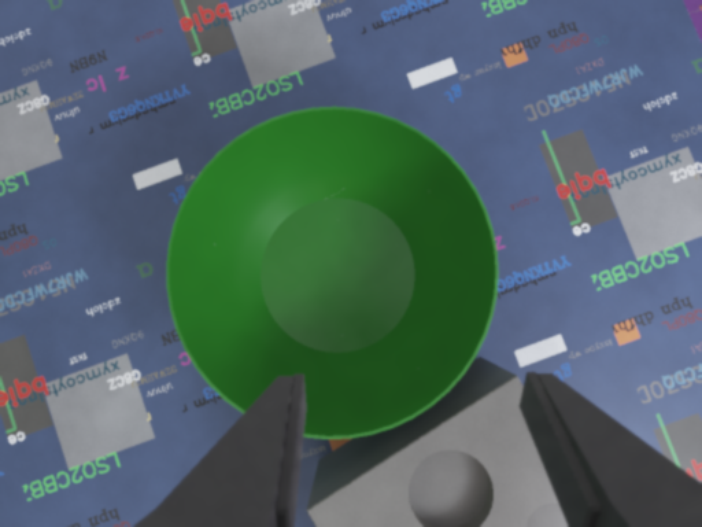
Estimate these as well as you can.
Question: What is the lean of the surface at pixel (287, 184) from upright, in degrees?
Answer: ~42°

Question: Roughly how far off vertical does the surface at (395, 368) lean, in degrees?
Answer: ~39°

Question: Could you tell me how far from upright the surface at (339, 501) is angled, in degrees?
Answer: ~89°

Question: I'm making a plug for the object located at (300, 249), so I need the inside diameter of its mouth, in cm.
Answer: ~15.0 cm

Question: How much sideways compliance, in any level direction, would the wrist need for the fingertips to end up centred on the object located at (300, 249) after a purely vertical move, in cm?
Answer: ~3.5 cm

